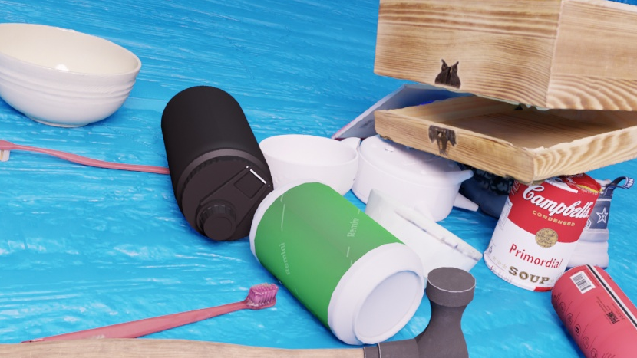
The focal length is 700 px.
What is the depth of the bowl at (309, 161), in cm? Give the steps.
Edges: (260, 149), (358, 156)
Real size across the view ≈ 10.4 cm
Size in the image = sqrt((358 - 260)^2 + (156 - 149)^2) = 98 px
Depth = focal length * real size / size in the image = 700 * 10.4 / 98 = 74.3 cm
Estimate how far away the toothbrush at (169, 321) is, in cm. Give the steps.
Edges: (30, 342), (274, 284)
Real size across the view ≈ 17.5 cm
Size in the image = sqrt((274 - 30)^2 + (342 - 284)^2) = 251 px
Depth = focal length * real size / size in the image = 700 * 17.5 / 251 = 48.8 cm
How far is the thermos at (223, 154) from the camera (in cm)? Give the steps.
Edges: (197, 85), (236, 239)
Real size across the view ≈ 14.8 cm
Size in the image = sqrt((236 - 197)^2 + (239 - 85)^2) = 159 px
Depth = focal length * real size / size in the image = 700 * 14.8 / 159 = 65.2 cm
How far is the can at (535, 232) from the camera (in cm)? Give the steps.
Edges: (579, 173), (528, 289)
Real size across the view ≈ 13.3 cm
Size in the image = sqrt((579 - 528)^2 + (289 - 173)^2) = 127 px
Depth = focal length * real size / size in the image = 700 * 13.3 / 127 = 73.3 cm
